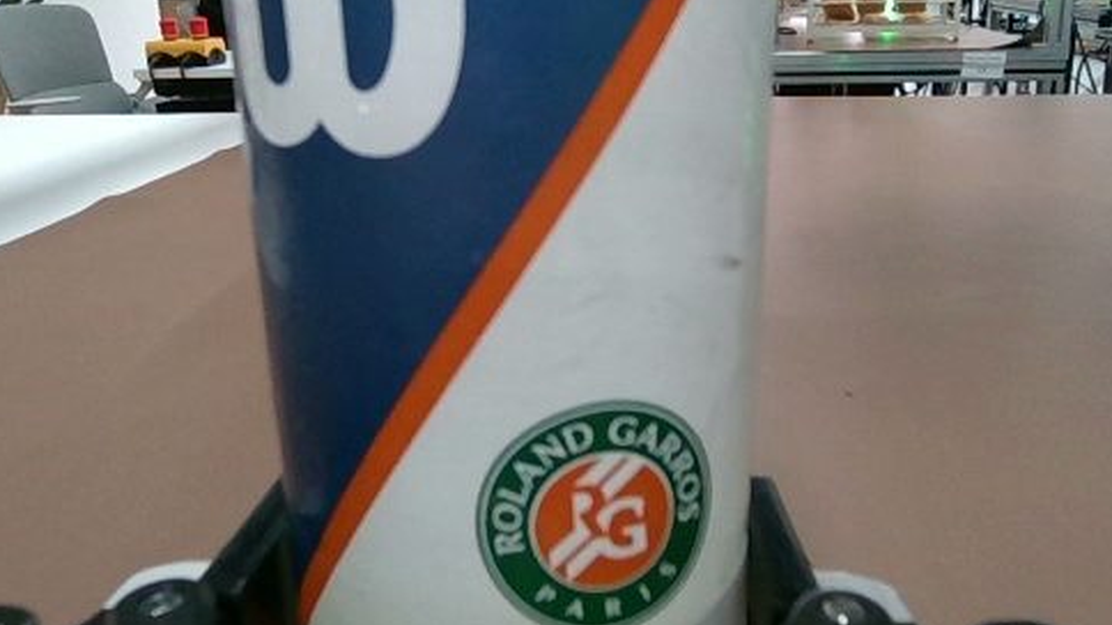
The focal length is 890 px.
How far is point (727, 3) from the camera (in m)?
0.098
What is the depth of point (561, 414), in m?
0.101
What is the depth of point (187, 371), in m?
0.413
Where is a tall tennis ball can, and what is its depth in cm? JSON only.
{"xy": [511, 175], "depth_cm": 9.4}
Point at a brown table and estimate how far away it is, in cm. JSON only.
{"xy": [1060, 336], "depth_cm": 41.8}
